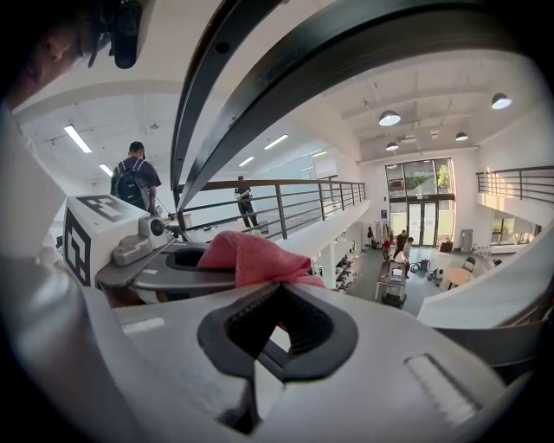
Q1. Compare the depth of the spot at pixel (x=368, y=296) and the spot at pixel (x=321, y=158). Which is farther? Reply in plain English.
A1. The spot at pixel (x=321, y=158) sits farther back.

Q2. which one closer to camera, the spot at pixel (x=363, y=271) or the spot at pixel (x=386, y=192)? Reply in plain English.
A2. Looks like the spot at pixel (x=363, y=271).

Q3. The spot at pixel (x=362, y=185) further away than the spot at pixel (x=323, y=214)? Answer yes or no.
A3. yes

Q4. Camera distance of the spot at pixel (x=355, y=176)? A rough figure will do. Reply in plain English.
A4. Around 17 ft.

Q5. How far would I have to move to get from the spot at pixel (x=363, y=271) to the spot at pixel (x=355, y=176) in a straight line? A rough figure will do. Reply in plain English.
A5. Around 13 ft, point to point.

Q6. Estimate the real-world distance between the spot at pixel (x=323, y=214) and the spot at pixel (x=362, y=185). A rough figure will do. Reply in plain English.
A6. About 15 ft apart.

